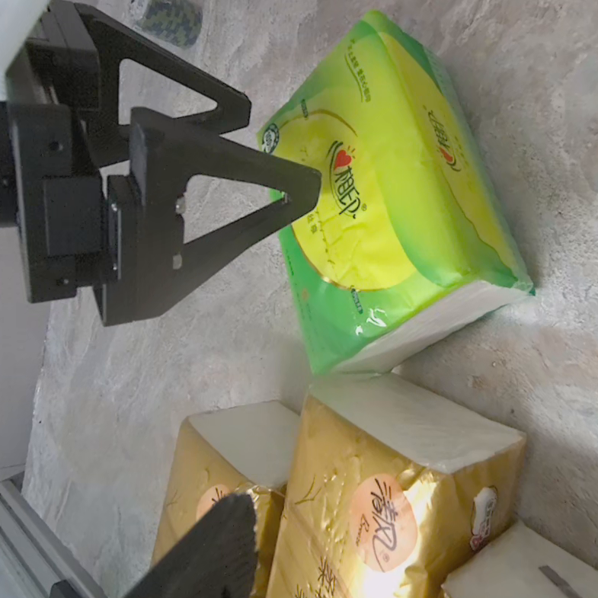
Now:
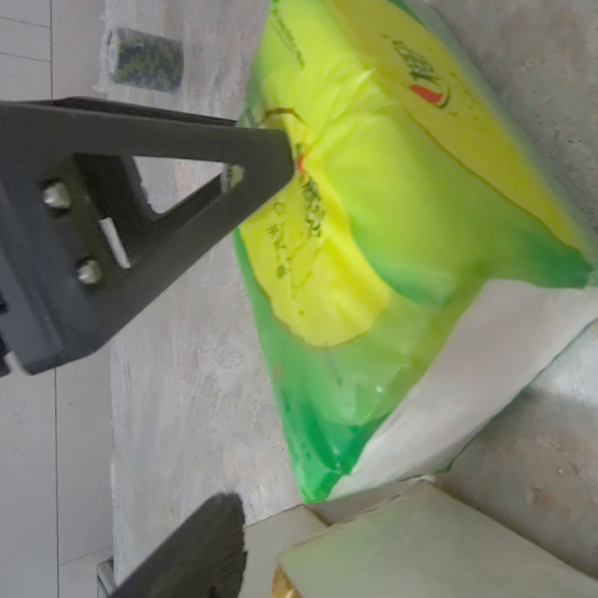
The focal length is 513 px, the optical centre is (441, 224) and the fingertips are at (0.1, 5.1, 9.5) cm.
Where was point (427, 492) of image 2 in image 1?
[398, 377]
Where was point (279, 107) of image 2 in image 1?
[334, 113]
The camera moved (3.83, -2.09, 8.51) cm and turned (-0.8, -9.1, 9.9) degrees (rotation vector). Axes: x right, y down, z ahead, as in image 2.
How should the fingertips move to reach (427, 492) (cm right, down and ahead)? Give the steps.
Match in image 1: (398, 377)
Lens distortion: small
With the camera's turn undone = (398, 377) rotated by (0.8, 9.1, -9.9) degrees = (506, 368)
Shift in y = 368 - 492 = -124 px
Pixels from centre = 368 - 224 = 144 px
Depth = (focal length * move down - pixels from centre * move ahead) / shift = (513 * (-2.09) - 144 * 8.51) / (-124) = (-1072.17 - 1225.44) / (-124) = -2297.61 / (-124) = 18.5 cm
Right of the camera ≈ -0.5 cm
Down from the camera ≈ 9.0 cm
From the fingertips = (right, down, depth) - fingertips = (-0.5, 9.0, 18.5) - (0.1, 5.1, 9.5) = (-0.6, 3.9, 9.0) cm
Would closing now pinch that exact spot? no
